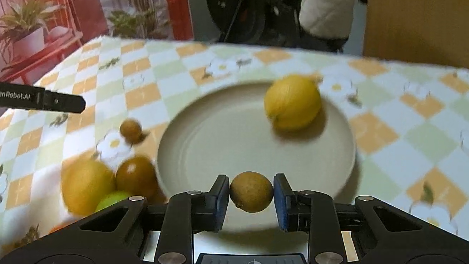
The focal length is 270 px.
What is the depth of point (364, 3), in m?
0.68
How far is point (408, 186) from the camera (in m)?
0.22
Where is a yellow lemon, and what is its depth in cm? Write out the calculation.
Position in the image: (292, 101)
Edges: (266, 111), (319, 93)
Apparent span = √((319 - 266)² + (111 - 93)²) = 56 px
Actual span ≈ 5.8 cm
Distance from the camera = focal length · actual span / apparent span = 270 · 5.8 / 56 = 28.0 cm
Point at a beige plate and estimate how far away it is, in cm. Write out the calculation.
Position in the image: (224, 133)
Edges: (161, 139), (354, 139)
Apparent span = 354 - 161 = 193 px
Actual span ≈ 19.7 cm
Distance from the camera = focal length · actual span / apparent span = 270 · 19.7 / 193 = 27.6 cm
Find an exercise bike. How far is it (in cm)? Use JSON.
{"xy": [252, 6], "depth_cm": 118.5}
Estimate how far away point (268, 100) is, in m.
0.27
